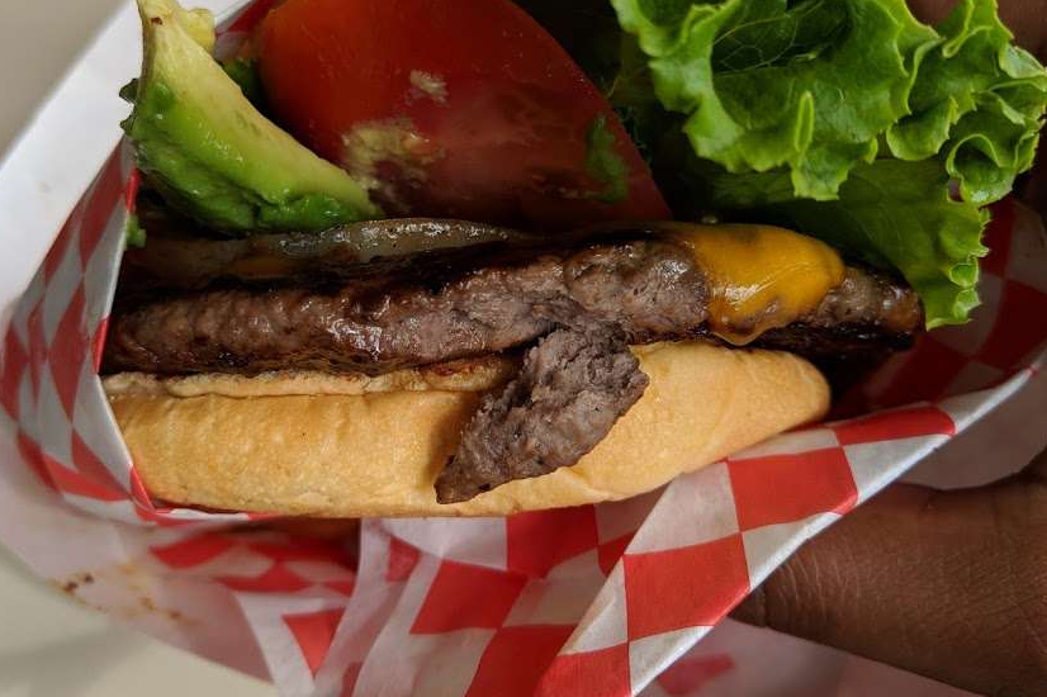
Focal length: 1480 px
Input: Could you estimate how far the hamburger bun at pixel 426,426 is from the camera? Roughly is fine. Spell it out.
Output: twenty-one centimetres
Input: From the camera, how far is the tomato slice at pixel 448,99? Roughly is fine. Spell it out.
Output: twenty centimetres
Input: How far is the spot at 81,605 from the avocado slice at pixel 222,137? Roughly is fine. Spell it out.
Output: ten centimetres
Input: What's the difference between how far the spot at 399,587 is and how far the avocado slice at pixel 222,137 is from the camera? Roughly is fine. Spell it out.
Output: five centimetres
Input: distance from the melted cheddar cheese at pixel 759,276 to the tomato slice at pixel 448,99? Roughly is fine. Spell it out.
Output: five centimetres
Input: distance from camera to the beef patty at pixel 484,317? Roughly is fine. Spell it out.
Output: twenty centimetres
